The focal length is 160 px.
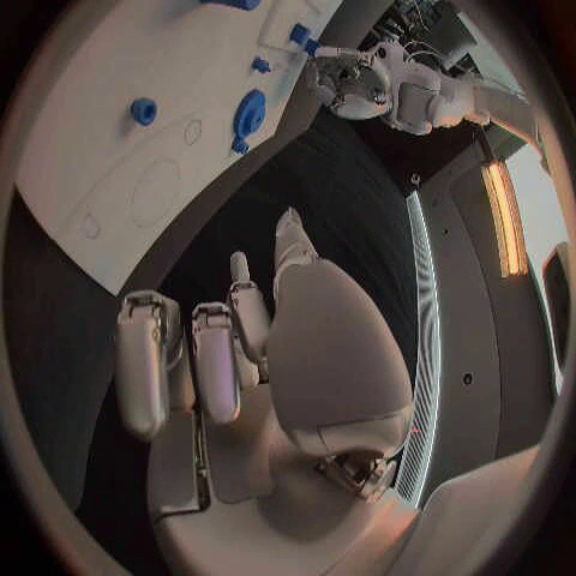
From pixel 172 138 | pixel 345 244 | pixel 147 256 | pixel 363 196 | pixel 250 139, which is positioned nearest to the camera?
pixel 172 138

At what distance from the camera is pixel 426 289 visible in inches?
46.35

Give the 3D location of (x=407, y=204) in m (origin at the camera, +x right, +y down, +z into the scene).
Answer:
(1.937, -1.046, 1.962)

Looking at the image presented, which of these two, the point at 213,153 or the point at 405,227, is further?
the point at 405,227

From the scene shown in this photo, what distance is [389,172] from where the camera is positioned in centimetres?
202.2

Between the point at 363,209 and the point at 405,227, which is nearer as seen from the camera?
the point at 363,209

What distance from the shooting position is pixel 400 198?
1.83m

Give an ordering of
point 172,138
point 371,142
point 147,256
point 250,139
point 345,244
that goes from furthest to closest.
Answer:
point 371,142 > point 345,244 > point 250,139 > point 147,256 > point 172,138

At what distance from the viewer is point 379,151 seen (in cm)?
194.6

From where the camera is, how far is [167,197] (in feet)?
0.48

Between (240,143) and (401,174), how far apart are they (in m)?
2.98

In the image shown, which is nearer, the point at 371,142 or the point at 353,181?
the point at 353,181

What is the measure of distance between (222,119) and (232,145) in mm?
61

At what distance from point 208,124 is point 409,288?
1.61 metres

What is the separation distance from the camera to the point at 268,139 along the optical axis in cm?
32.0

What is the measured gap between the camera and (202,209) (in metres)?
0.26

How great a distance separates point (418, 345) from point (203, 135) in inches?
61.68

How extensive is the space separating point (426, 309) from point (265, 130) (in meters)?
1.60

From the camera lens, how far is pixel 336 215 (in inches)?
38.29

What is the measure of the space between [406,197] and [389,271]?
1.92m

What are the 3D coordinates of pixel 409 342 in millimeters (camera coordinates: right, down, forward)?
(962, 336, 983)

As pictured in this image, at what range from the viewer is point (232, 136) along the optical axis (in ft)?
0.62

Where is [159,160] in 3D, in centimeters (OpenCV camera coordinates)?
(-11.3, -9.3, 10.2)
